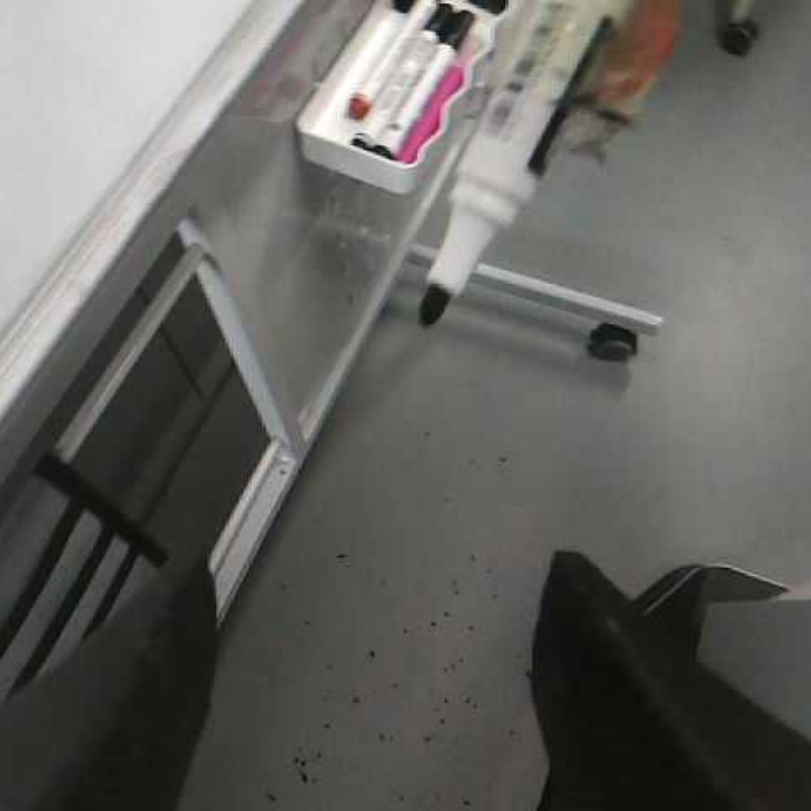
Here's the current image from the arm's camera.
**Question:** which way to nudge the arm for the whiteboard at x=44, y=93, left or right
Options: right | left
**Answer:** left

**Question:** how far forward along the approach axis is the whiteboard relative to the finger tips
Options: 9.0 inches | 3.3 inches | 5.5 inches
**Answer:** 9.0 inches

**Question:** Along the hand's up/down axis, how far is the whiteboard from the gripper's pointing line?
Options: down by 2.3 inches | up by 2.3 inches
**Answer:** up by 2.3 inches

